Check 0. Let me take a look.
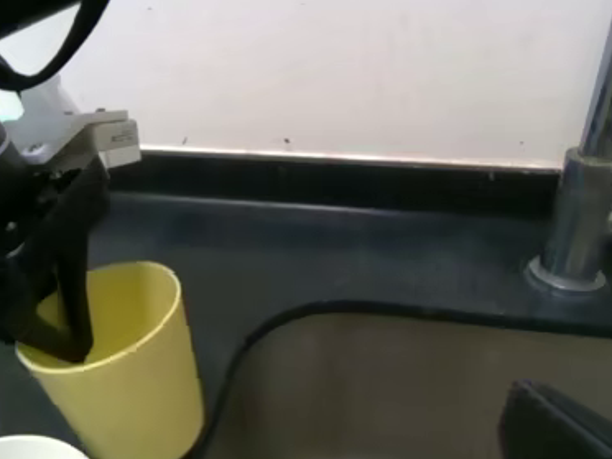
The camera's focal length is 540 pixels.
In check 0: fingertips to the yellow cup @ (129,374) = 14.2cm.
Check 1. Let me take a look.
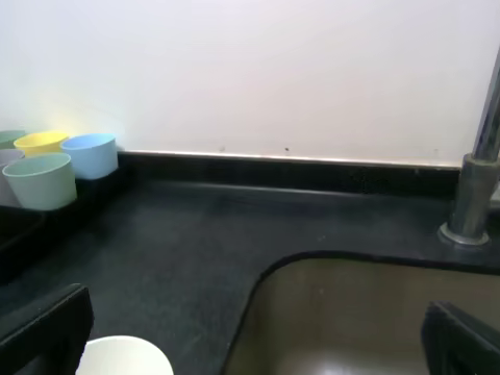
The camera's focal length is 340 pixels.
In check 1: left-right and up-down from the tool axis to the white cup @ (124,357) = Left: 7.5cm, down: 9.5cm.
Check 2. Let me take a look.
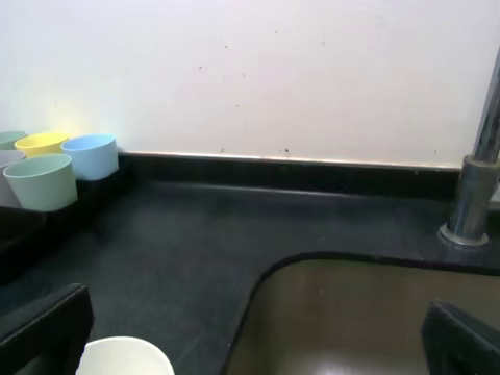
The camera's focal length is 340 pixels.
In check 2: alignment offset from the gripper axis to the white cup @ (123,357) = Left: 7.6cm, down: 9.6cm.
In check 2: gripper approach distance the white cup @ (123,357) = 5.2cm.
